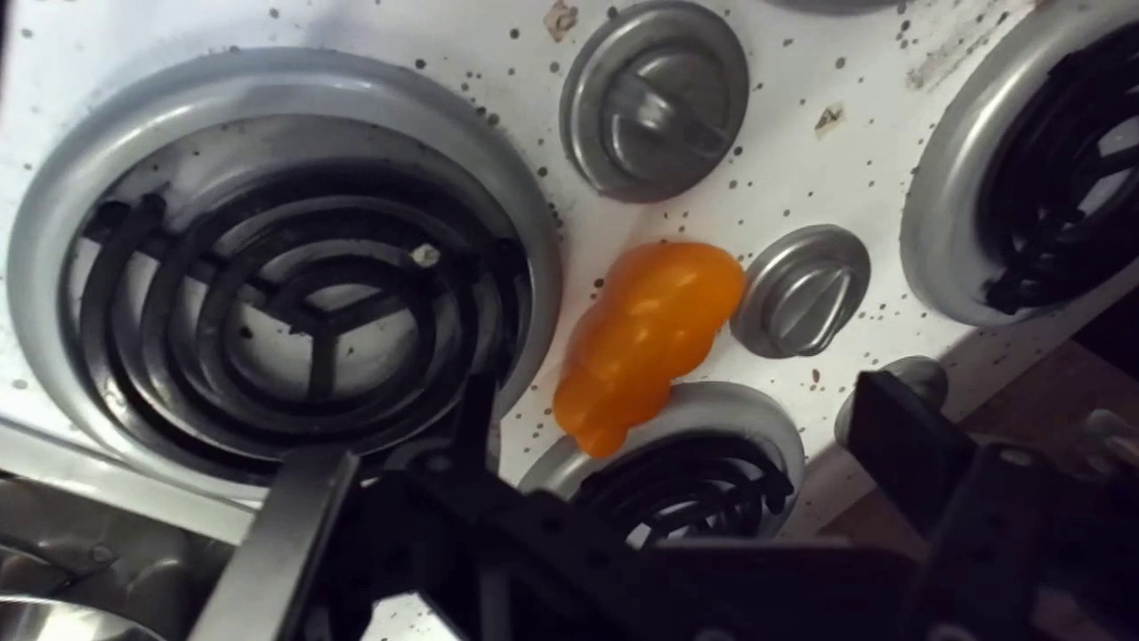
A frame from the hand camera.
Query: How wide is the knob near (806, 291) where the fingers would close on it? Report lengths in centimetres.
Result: I'd put it at 5.3 centimetres.
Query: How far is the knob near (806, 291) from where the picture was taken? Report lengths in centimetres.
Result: I'd estimate 22.2 centimetres.
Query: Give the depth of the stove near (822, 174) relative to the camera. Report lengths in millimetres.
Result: It's roughly 209 millimetres from the lens.
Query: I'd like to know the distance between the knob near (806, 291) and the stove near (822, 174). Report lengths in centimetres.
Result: approx 3.9 centimetres
